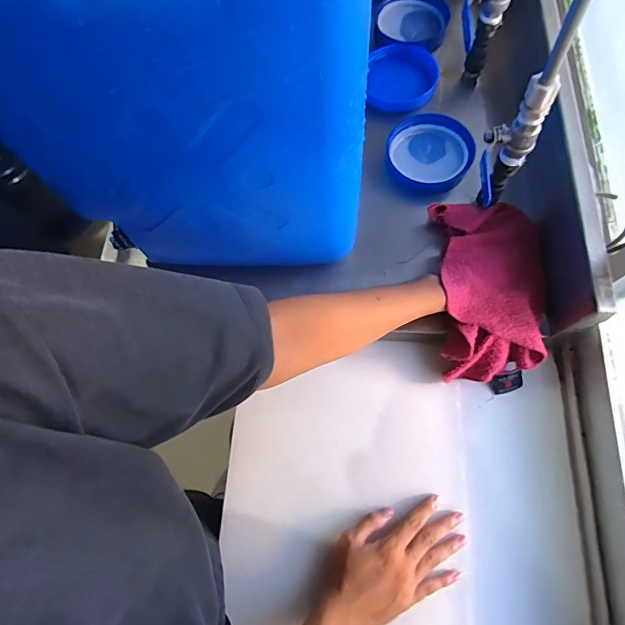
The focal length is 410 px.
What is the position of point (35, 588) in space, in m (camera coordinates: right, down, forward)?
(-0.127, 0.127, 0.190)

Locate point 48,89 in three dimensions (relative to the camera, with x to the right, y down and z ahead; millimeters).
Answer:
(-185, -157, 287)

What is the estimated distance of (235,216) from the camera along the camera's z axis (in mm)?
424

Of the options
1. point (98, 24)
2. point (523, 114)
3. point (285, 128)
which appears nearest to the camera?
point (98, 24)

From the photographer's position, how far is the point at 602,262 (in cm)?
43.0

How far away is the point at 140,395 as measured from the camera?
230 millimetres

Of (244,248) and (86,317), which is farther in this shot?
(244,248)

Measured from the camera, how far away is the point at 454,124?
0.600 metres

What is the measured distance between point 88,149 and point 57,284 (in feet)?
0.590

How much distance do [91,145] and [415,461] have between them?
48.0 cm

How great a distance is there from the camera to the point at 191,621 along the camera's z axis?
346 millimetres

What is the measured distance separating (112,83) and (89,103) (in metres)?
0.029

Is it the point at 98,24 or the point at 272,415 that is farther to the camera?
the point at 272,415

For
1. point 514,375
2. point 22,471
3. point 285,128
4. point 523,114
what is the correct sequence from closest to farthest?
point 22,471 < point 285,128 < point 523,114 < point 514,375

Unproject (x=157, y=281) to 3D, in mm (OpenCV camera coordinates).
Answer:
(-102, -20, 270)

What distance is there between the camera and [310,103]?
0.294 m

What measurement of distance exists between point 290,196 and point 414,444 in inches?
13.40

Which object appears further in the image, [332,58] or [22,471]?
[332,58]

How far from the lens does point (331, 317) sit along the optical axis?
39.0cm

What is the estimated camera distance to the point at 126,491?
0.265m

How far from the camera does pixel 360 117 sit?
1.099 ft

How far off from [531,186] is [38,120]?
0.617 meters

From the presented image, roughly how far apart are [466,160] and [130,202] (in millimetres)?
441
